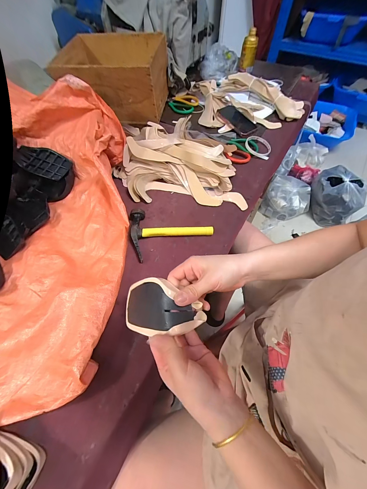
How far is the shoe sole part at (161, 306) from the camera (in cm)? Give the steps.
Edges: (125, 315), (206, 315)
Real size ≈ 12.7 cm
Apparent size = 206 − 125 = 81 px
Focal length ≈ 200 px
Distance from the camera = focal length × real size ÷ apparent size = 200 × 12.7 ÷ 81 = 31.4 cm
